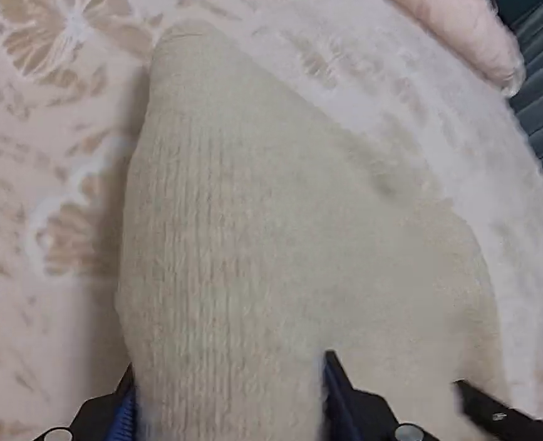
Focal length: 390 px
the surface at (521,77) camera range ... 138.6 cm
estimated 3D distance, the surface at (226,250) to the surface at (69,6) ... 24.5 cm
farther one between the surface at (226,250) and the surface at (277,66) ... the surface at (277,66)
distance the surface at (277,66) to the surface at (17,342) ... 29.6 cm
camera-to-surface at (17,342) distance ... 11.5 cm
spatial distance the surface at (108,406) to the surface at (521,77) ... 189.3 cm
farther object (the surface at (150,291) | the surface at (69,6)) ... the surface at (69,6)
the surface at (108,406) range from camera ... 7.5 cm
